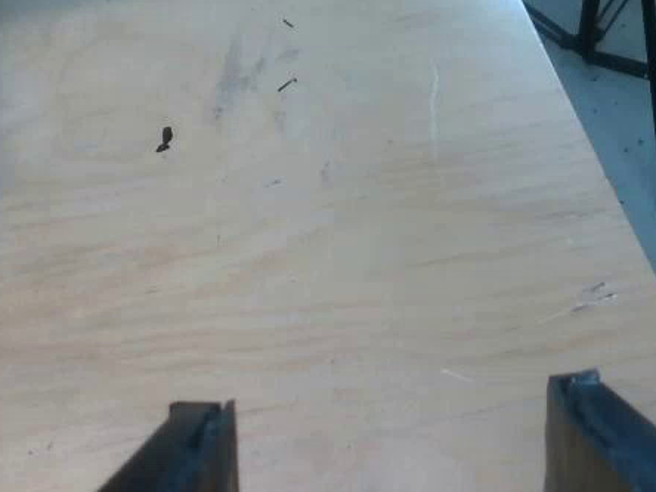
[request] Which one's nearer, the spot at (209, 343) or the spot at (418, 27)?
[reply] the spot at (209, 343)
[request] For this image, determine the depth of the spot at (399, 154).
[reply] 36.2 centimetres
[request] Which of the spot at (108, 225) and the spot at (560, 61) is the camera farther from?
[reply] the spot at (560, 61)
[request] How much is the distance from the spot at (418, 27) to the spot at (209, 343)?
[reply] 17.5 centimetres
